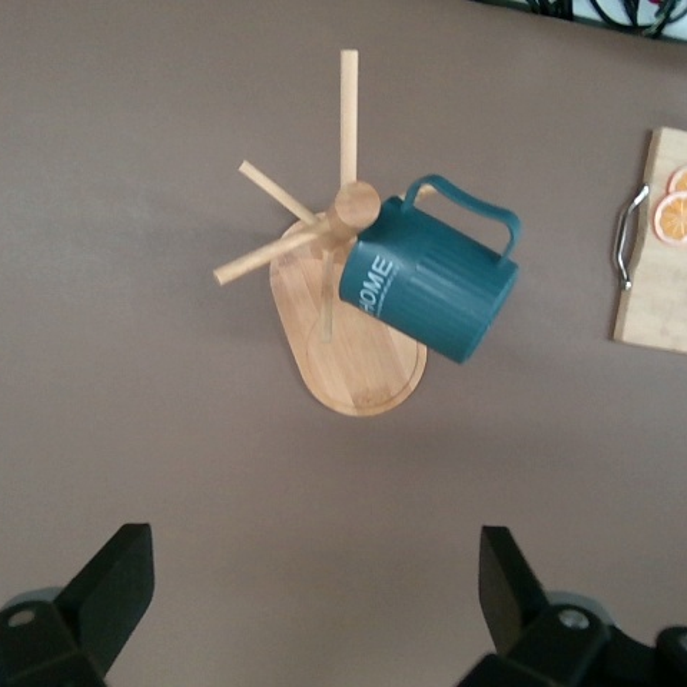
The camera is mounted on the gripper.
The along-axis distance from the fingertips to the dark teal cup @ 414,272 works out to 0.186 m.
In the wrist camera view, aligning the jaws with the dark teal cup @ 414,272 takes a move of 0.049 m to the right and 0.094 m up.
